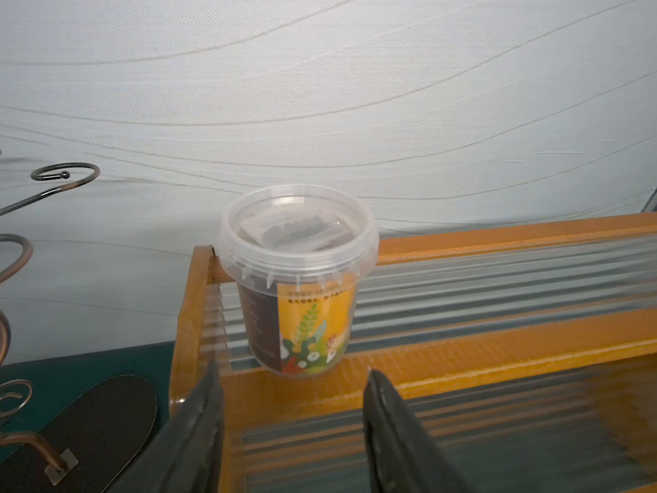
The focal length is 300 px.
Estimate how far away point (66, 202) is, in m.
0.369
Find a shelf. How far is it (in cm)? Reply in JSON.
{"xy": [520, 351], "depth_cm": 15.0}
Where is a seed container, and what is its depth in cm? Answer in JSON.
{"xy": [298, 282], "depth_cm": 11.1}
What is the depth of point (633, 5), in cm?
36.9
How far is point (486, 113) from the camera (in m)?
0.409
